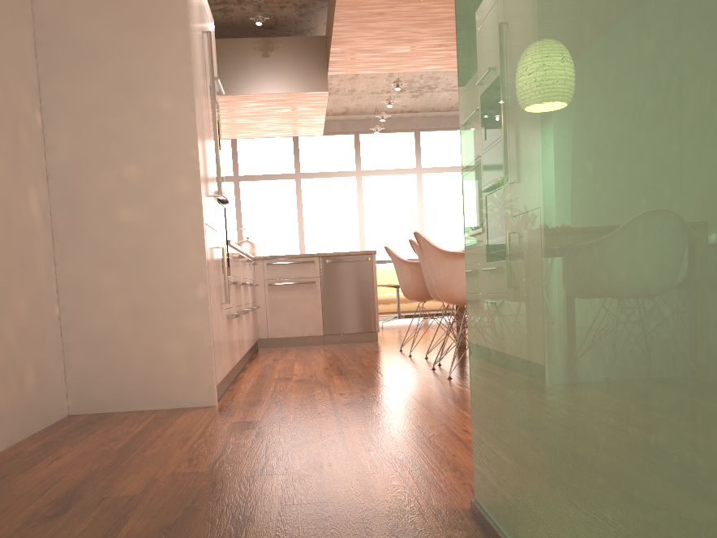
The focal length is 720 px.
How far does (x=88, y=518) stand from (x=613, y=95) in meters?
1.56

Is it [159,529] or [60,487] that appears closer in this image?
[159,529]

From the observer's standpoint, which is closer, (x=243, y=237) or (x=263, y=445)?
(x=263, y=445)

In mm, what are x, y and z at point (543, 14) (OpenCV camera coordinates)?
(275, -377, 1121)

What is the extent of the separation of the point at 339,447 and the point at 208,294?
1364 mm

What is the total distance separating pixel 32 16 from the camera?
137 inches

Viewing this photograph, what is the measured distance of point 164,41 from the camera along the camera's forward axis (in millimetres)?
3528

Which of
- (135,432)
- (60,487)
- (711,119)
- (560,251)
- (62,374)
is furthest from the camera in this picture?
(62,374)

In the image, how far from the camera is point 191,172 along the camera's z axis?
3520 mm

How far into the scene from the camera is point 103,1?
11.5 feet

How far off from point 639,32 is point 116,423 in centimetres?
287

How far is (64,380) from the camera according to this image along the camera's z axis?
3427 millimetres

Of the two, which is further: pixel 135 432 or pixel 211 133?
pixel 211 133

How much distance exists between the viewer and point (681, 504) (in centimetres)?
73

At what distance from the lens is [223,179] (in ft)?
15.2

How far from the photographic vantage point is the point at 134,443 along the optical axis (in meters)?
2.68

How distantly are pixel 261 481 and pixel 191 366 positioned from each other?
156 cm

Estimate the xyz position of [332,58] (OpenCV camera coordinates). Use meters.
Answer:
(-0.25, -2.05, 7.29)

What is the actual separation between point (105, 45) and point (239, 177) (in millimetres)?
8641

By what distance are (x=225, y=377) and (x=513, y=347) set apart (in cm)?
300

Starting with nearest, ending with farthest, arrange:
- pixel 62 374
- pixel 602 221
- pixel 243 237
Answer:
1. pixel 602 221
2. pixel 62 374
3. pixel 243 237

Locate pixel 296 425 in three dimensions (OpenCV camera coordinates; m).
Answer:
(-0.25, 0.64, 2.87)

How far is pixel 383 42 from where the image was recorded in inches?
273
